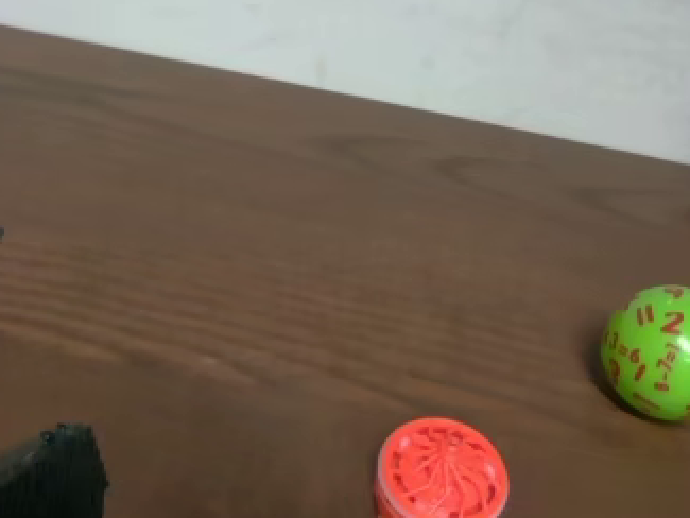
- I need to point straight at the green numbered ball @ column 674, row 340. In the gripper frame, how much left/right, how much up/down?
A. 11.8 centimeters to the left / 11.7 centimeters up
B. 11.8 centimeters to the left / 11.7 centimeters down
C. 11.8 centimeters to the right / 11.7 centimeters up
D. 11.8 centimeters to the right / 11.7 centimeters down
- D
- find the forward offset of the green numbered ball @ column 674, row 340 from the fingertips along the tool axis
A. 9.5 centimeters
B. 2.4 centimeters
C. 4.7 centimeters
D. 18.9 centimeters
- D
